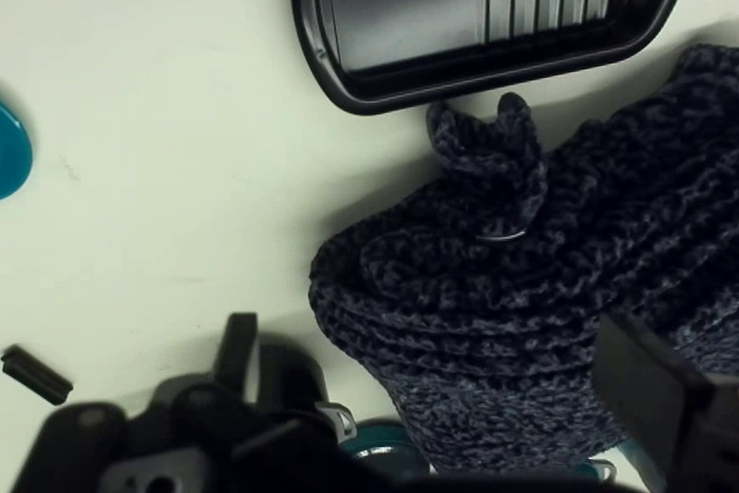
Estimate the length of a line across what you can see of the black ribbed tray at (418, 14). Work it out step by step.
Actual size ≈ 24.6 cm
Edges: (296, 30), (660, 30)
Size in pixels = 660 - 296 = 364 px
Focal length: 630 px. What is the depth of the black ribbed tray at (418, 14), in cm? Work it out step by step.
Distance = focal length * actual size / size in pixels = 630 * 24.6 / 364 = 42.6 cm
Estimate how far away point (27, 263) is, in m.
0.507
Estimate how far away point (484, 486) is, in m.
0.095
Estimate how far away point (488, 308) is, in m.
0.408
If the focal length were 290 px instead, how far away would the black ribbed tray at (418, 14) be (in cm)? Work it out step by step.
Distance = focal length * actual size / size in pixels = 290 * 24.6 / 364 = 19.6 cm
